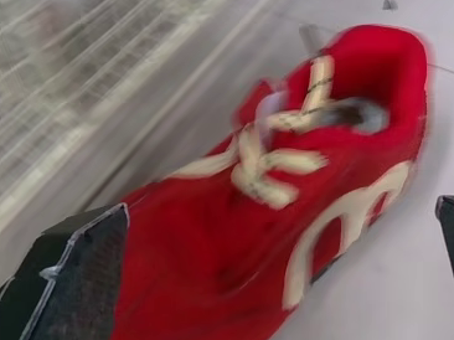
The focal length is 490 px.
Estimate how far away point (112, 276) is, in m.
0.091
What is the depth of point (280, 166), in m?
0.136
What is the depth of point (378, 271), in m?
0.170
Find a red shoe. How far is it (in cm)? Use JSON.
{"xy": [232, 236], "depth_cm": 13.9}
